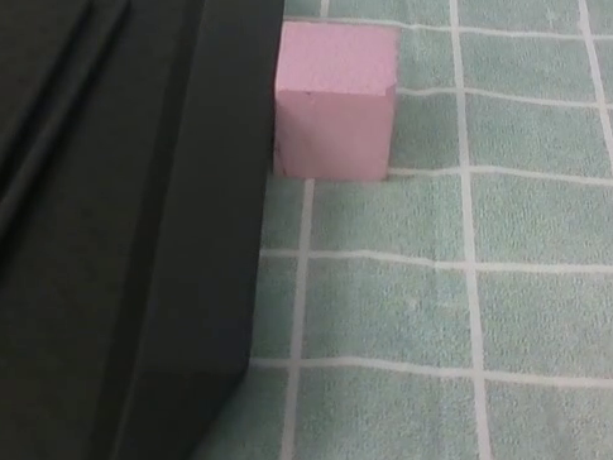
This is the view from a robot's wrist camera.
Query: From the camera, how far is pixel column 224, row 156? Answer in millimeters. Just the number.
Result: 312
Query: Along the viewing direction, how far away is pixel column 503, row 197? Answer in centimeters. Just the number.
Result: 34.5
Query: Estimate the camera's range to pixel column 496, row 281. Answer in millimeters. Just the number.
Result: 319
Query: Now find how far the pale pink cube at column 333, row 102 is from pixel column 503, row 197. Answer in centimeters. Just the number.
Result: 6.0
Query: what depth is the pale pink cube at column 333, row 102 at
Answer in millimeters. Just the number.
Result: 331
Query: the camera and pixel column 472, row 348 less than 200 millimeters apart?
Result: no
